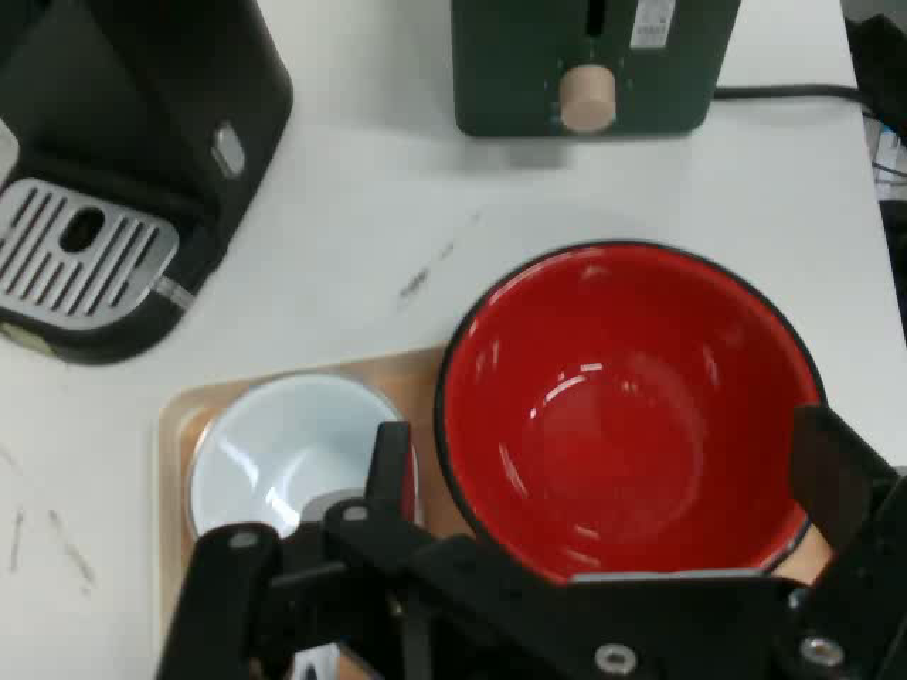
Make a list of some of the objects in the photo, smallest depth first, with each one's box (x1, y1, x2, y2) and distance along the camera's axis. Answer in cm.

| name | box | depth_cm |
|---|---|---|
| black coffee machine | [0, 0, 292, 363] | 39.1 |
| red bowl | [435, 242, 825, 581] | 39.6 |
| white bowl | [187, 374, 401, 537] | 39.6 |
| wooden tray | [153, 348, 830, 649] | 41.8 |

